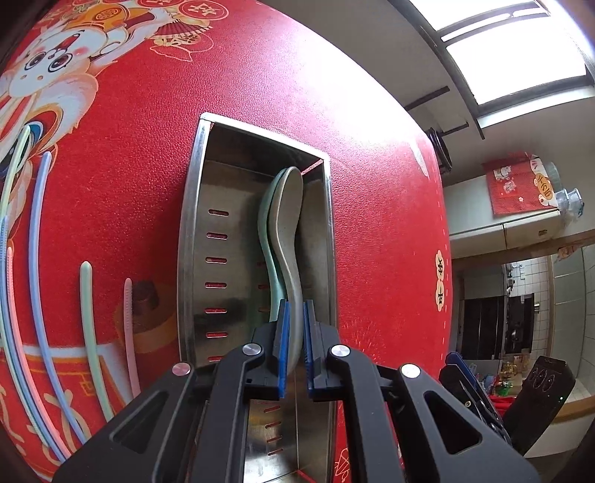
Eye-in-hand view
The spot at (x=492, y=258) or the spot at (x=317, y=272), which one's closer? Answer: the spot at (x=317, y=272)
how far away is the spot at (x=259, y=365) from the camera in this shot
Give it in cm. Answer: 7.6 cm
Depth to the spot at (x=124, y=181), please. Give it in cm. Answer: 11.0 cm
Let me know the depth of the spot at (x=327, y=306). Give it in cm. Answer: 13.9 cm
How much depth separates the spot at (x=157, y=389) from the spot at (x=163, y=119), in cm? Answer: 7.4 cm
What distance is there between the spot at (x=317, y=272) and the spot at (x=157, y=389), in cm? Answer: 11.6 cm
